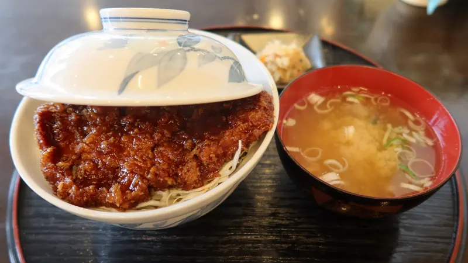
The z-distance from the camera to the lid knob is two hundred eleven millimetres.
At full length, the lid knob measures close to forty-nine millimetres.
